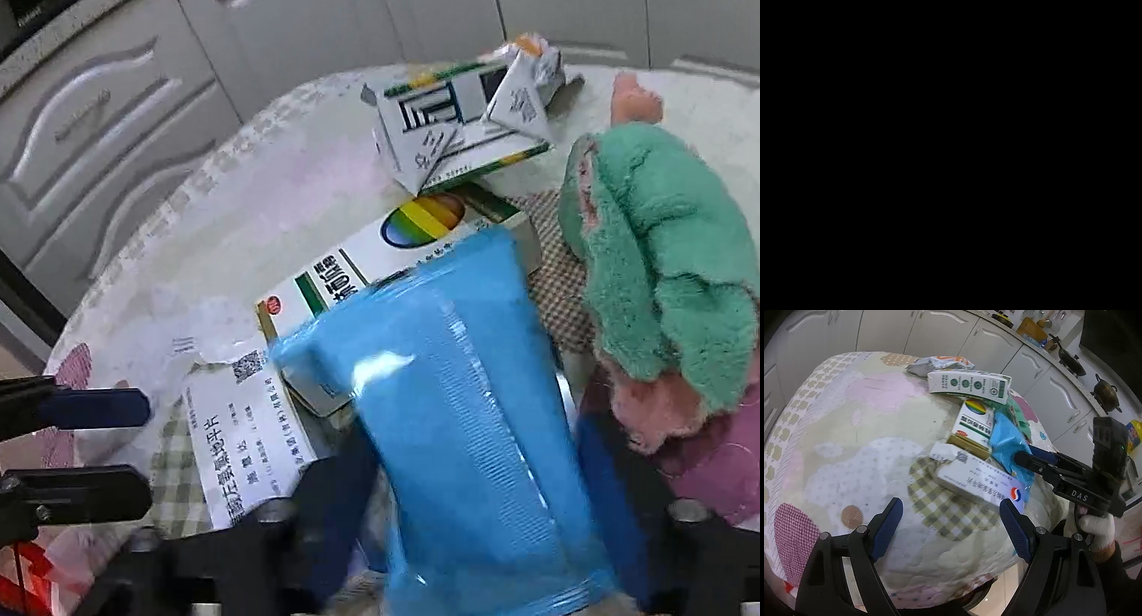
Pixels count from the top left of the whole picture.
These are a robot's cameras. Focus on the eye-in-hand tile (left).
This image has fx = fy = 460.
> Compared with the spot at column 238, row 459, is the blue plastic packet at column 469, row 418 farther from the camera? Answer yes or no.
No
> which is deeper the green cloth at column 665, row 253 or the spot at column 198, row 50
The spot at column 198, row 50
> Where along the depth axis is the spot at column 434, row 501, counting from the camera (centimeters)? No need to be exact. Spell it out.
Ten centimetres
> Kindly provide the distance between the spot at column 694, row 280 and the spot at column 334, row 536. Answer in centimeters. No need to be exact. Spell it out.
Twelve centimetres
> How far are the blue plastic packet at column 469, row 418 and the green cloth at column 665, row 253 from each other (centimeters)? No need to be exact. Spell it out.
Eight centimetres
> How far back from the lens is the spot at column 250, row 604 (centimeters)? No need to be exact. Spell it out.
Six centimetres
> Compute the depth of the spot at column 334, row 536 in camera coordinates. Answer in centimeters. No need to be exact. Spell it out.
Seven centimetres
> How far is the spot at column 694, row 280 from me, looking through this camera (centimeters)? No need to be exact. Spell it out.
Eleven centimetres
